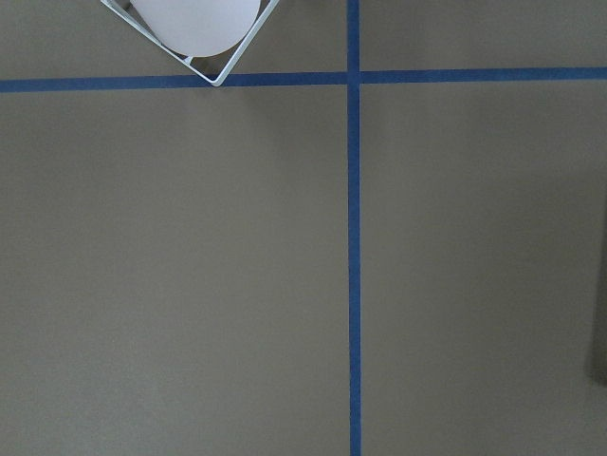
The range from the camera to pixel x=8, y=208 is 375 mm.
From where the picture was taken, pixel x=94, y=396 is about 393 mm away.
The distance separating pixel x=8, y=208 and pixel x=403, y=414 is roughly 387 mm.
